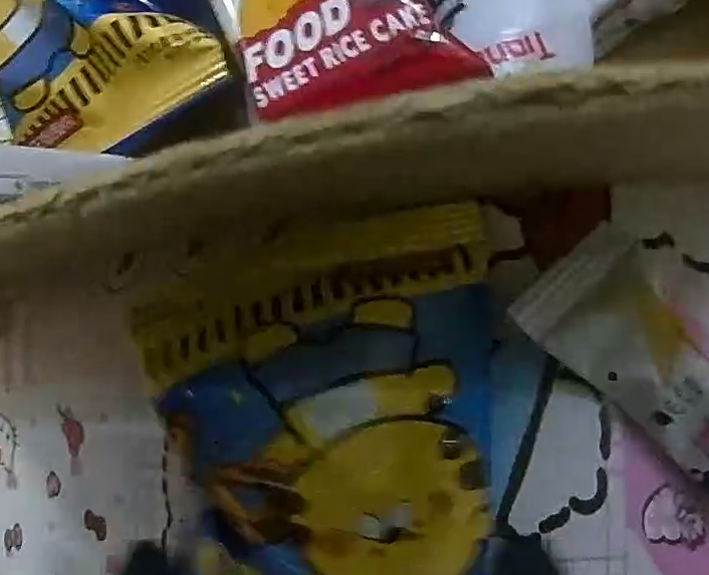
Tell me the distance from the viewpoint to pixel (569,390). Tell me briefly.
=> The depth of pixel (569,390) is 117mm.
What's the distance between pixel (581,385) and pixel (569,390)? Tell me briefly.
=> Measured point to point, pixel (581,385) and pixel (569,390) are 3mm apart.
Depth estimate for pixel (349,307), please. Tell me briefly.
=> In camera coordinates, pixel (349,307) has a depth of 111mm.
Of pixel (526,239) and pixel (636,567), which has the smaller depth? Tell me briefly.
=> Out of pixel (526,239) and pixel (636,567), closest to the camera is pixel (636,567).
